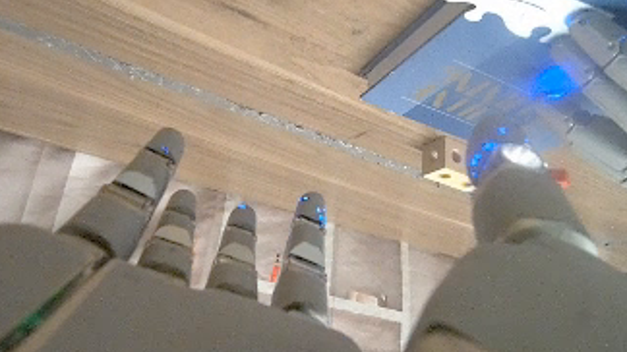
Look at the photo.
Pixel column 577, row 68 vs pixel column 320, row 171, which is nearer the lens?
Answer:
pixel column 577, row 68
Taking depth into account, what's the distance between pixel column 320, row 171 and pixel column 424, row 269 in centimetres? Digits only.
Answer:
40
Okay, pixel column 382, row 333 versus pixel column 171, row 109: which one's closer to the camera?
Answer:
pixel column 171, row 109
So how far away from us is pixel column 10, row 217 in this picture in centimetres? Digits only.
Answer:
50
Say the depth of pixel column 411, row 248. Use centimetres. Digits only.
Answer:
80
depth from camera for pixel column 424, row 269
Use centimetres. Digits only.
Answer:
80
